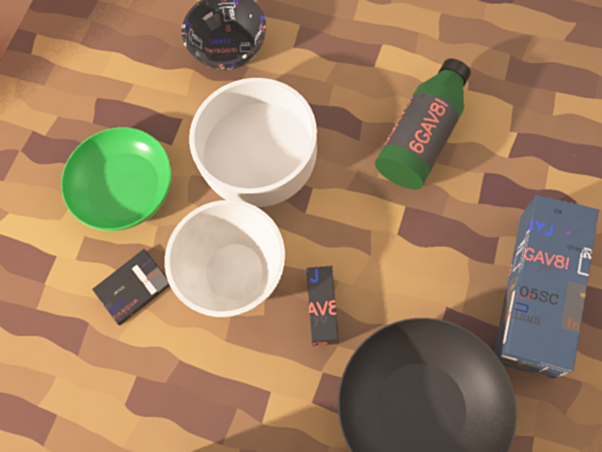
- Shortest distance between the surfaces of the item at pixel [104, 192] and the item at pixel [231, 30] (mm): 93
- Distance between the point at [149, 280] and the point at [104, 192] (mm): 109
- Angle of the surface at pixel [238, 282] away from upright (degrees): 90
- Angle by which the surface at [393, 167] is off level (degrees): 90
